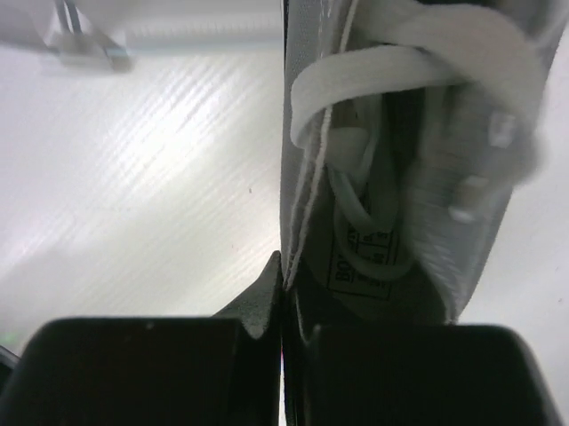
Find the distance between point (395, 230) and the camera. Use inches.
~5.6 in

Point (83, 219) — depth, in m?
~0.236 m

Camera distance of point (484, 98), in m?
~0.106 m

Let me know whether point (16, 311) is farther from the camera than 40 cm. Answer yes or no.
no

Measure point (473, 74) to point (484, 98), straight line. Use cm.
~1.2 cm

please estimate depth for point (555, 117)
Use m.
~0.217 m

